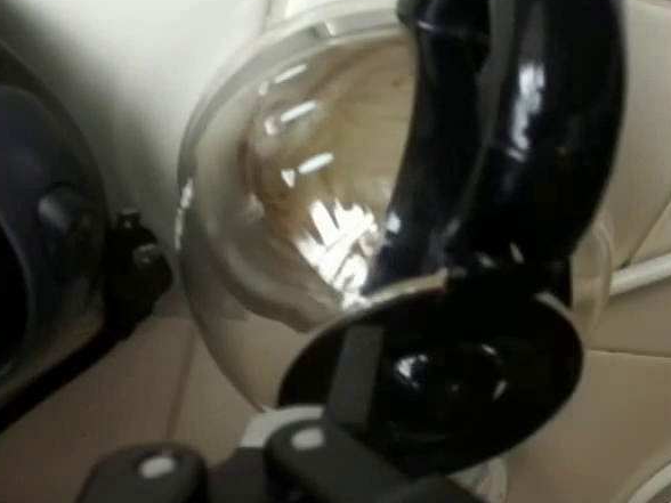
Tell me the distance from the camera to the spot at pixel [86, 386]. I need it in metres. The spot at pixel [86, 386] sits about 0.324 meters away.
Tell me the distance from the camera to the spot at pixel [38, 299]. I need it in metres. The spot at pixel [38, 299] sits about 0.229 meters away.
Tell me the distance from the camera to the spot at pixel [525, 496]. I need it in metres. The spot at pixel [525, 496] sits about 0.427 meters away.
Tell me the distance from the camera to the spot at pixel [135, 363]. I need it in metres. The spot at pixel [135, 363] sits about 0.319 meters away.
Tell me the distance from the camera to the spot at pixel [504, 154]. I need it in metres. The spot at pixel [504, 154] sits about 0.133 meters away.
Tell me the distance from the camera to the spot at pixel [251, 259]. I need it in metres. The spot at pixel [251, 259] sits about 0.207 meters away.
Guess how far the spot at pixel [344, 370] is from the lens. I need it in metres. Its depth is about 0.139 meters.
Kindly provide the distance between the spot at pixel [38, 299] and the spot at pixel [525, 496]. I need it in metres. Looks like 0.289 meters.
